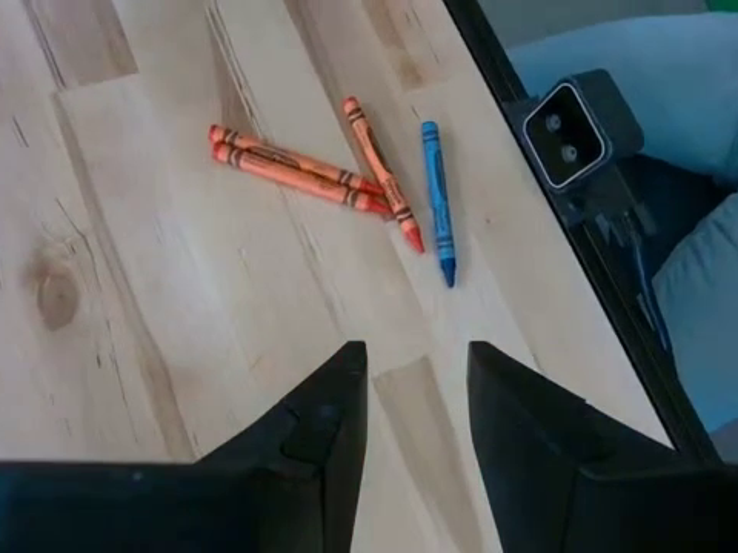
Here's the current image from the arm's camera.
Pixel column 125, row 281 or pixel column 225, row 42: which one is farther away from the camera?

pixel column 225, row 42

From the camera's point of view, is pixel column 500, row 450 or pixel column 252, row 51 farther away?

pixel column 252, row 51

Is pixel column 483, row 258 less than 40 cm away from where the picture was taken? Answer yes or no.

yes

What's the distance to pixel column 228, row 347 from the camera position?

~23.0 cm

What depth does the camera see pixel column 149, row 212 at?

~24.1 cm

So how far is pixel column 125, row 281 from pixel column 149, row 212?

~3.5 cm

